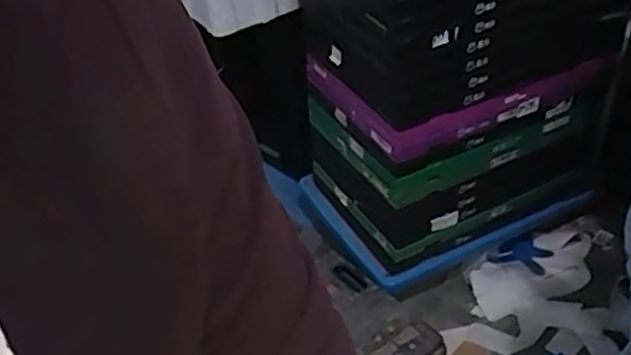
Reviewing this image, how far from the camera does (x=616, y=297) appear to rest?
5.865 ft

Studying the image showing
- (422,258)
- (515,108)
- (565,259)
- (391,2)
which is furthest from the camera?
(565,259)

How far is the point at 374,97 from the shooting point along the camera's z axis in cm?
143.3

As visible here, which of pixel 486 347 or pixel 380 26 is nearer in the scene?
pixel 380 26

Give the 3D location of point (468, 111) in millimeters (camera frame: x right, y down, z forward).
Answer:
(316, -137, 1429)

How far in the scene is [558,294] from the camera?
1.824 m

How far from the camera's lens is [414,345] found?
1498mm

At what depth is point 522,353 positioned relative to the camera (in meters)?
1.640

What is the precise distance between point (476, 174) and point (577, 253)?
1.554 ft

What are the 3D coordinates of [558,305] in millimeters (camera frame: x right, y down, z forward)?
(615, 323, 1750)

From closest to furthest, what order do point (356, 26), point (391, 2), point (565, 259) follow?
point (391, 2)
point (356, 26)
point (565, 259)

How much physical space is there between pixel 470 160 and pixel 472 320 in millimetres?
426

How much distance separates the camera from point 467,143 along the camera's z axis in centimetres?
150.0

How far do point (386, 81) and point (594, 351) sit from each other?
2.598 feet

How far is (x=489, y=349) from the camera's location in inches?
65.00

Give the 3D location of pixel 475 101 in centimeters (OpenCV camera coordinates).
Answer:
(33.1, -15.7, 142.8)

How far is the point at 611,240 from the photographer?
186.2 cm

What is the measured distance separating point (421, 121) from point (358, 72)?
0.169m

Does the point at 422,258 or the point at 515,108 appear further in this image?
the point at 422,258

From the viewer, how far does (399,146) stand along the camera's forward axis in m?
1.419

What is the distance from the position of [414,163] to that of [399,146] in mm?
60

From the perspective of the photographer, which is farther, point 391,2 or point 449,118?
point 449,118

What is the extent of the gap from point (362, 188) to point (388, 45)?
1.419 ft
